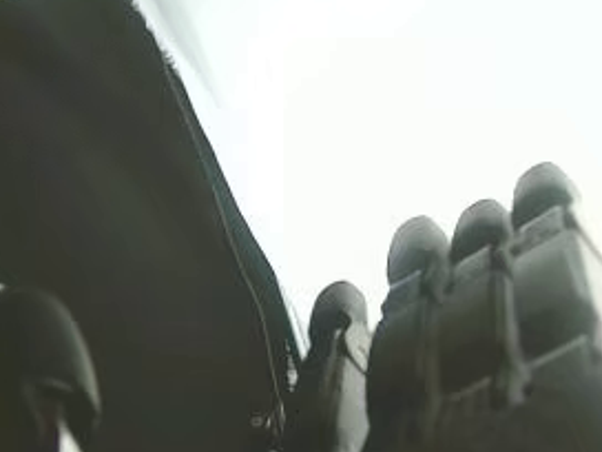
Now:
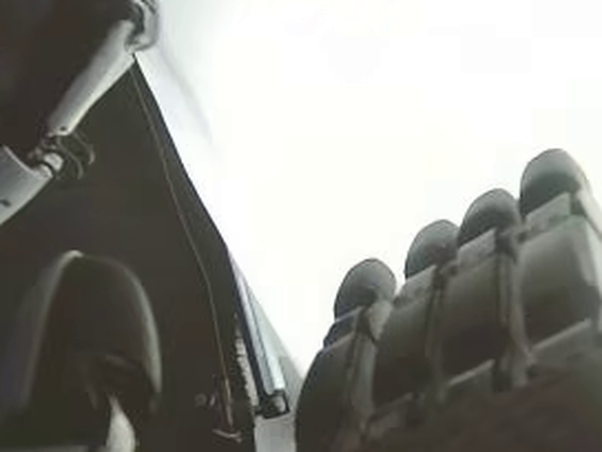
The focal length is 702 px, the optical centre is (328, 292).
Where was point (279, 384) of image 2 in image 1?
hidden
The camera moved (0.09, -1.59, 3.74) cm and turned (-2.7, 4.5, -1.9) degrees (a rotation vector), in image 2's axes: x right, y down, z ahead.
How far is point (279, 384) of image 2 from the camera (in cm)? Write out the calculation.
Same point in image 1: hidden, so can't triangulate
Estimated depth ≈ 61.1 cm
